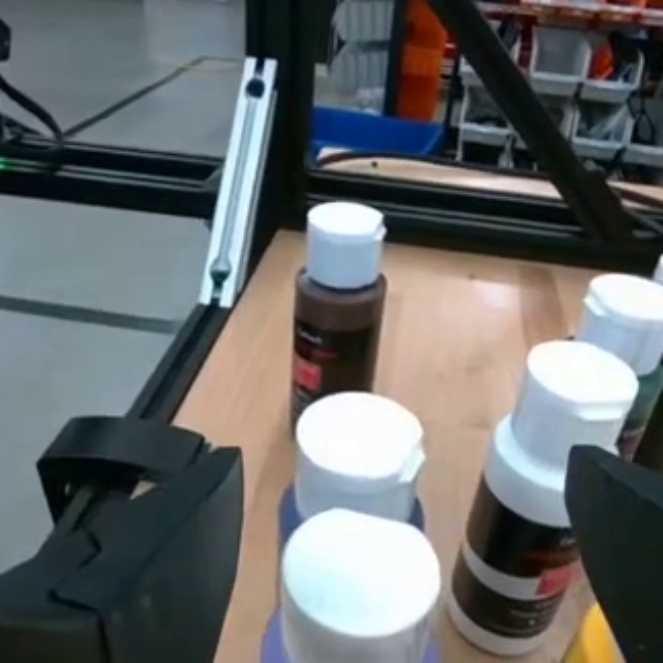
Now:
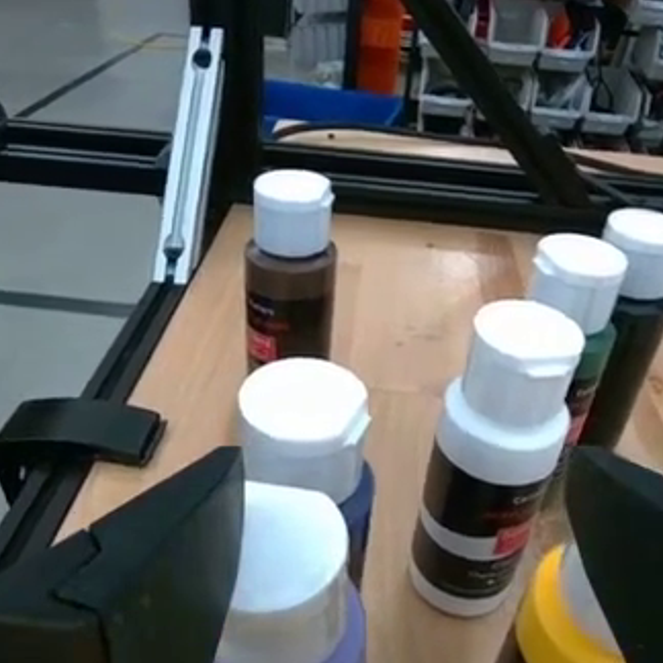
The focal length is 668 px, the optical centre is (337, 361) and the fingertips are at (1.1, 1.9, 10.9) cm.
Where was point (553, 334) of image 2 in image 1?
[608, 378]
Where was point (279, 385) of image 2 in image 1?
[337, 420]
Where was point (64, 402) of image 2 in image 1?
[111, 420]
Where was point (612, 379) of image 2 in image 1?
[660, 421]
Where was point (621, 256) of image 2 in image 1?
out of view
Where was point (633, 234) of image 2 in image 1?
out of view
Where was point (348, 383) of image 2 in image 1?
[404, 420]
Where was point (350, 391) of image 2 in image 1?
[406, 429]
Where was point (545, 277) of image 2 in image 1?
[596, 318]
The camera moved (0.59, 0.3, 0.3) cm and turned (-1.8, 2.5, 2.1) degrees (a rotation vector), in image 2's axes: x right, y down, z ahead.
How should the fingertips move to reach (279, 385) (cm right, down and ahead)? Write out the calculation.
In image 1: (337, 420)
Lens distortion: small
With the camera's turn undone = (337, 420) rotated by (1.8, -2.5, -2.1) degrees = (310, 399)
Disparity in x = 310 - 279 = 31 px
Pixels from centre = 310 - 337 = -27 px
Depth = (focal length * move right - pixels from centre * move ahead) / disparity = (668 * 0.59 - (-27) * 0.3) / 31 = (394.12 - (-8.1)) / 31 = 402.22 / 31 = 13.0 cm
Right of the camera = (x - centre x) * depth / focal length = (279 - 337) * 13.0 / 668 = -1.1 cm
Down from the camera = (y - centre y) * depth / focal length = (385 - 361) * 13.0 / 668 = 0.5 cm
Offset = (right, down, depth) - fingertips = (-1.1, 0.5, 13.0) - (1.1, 1.9, 10.9) = (-2.2, -1.4, 2.1) cm
Between the fingers? no
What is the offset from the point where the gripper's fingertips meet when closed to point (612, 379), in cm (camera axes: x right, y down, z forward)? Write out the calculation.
In image 1: (660, 421)
Lens distortion: small
With the camera's turn undone = (660, 421) rotated by (1.8, -2.5, -2.1) degrees = (626, 388)
Disparity in x = 626 - 612 = 14 px
Pixels from centre = 626 - 337 = 289 px
Depth = (focal length * move right - pixels from centre * move ahead) / disparity = (668 * 0.59 - 289 * 0.3) / 14 = (394.12 - 86.7) / 14 = 307.42 / 14 = 22.0 cm
Right of the camera = (x - centre x) * depth / focal length = (612 - 337) * 22.0 / 668 = 9.1 cm
Down from the camera = (y - centre y) * depth / focal length = (379 - 361) * 22.0 / 668 = 0.6 cm
Offset = (right, down, depth) - fingertips = (9.1, 0.6, 22.0) - (1.1, 1.9, 10.9) = (8.0, -1.3, 11.1) cm
Between the fingers? no
